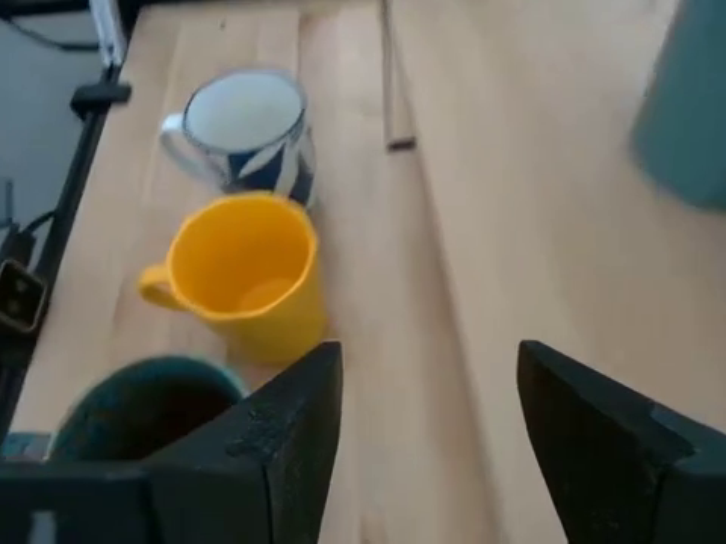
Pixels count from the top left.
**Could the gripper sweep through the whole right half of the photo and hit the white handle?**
no

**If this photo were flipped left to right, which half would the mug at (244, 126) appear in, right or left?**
right

